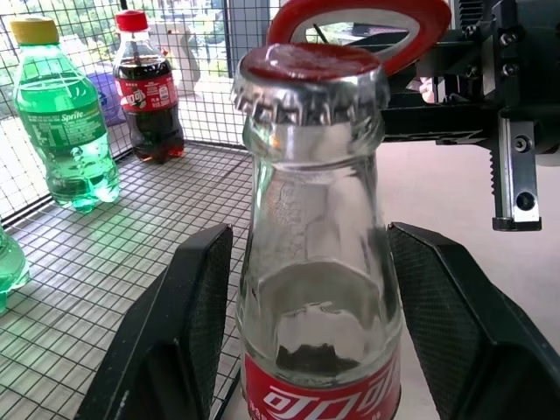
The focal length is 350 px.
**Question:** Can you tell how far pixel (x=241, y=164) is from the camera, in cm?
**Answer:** 40.5

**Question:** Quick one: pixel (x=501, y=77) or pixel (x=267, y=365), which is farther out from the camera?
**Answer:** pixel (x=501, y=77)

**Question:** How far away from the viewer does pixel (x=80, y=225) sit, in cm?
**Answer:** 30.7

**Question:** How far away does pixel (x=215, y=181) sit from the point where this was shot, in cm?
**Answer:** 37.3

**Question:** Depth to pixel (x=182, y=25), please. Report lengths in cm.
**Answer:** 55.8

